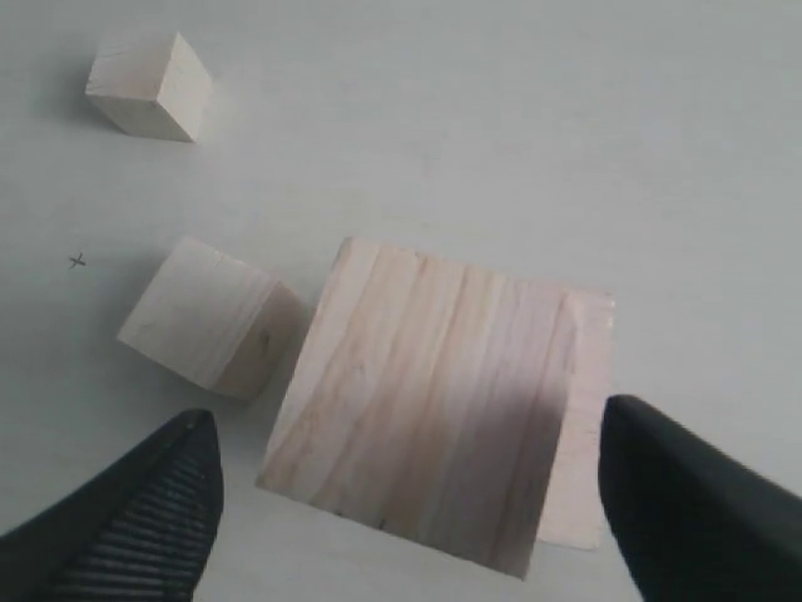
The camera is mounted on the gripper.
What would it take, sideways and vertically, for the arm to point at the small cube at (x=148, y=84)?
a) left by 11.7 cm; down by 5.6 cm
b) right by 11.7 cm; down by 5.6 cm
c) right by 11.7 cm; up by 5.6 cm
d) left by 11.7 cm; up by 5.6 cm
d) left by 11.7 cm; up by 5.6 cm
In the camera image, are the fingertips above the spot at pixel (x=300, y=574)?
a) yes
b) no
a) yes
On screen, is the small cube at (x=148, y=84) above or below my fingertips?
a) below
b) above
b) above
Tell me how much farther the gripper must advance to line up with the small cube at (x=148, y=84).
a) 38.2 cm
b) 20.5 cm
b) 20.5 cm
